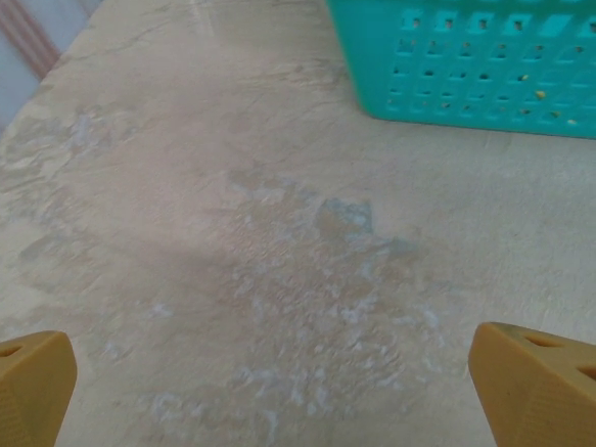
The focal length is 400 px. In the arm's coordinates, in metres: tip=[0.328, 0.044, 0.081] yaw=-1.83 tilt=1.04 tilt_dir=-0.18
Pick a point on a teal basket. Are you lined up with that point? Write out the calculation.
Teal basket: at (476, 42)
Where the gripper would land, going straight down: (290, 387)
Error right in the picture ≈ 0.072 m
Error up in the picture ≈ 0.095 m
Picture right, in the arm's axes = (cos(yaw), sin(yaw)) = (cos(-1.83), sin(-1.83)) = (-0.256, -0.967)
Picture up, in the arm's axes = (-sin(yaw), cos(yaw)) = (0.967, -0.256)
Move = error right * picture right + error up * picture up = 0.072 * (-0.256, -0.967) + 0.095 * (0.967, -0.256) = (0.073, -0.094) m
New position = tip + move = (0.328, 0.044) + (0.073, -0.094) = (0.401, -0.050) m
Distance to move = sqrt(0.073^2 + (-0.094)^2) = 0.119 m
Lined up (within 0.02 m)? 0.119 >= 0.02, so no
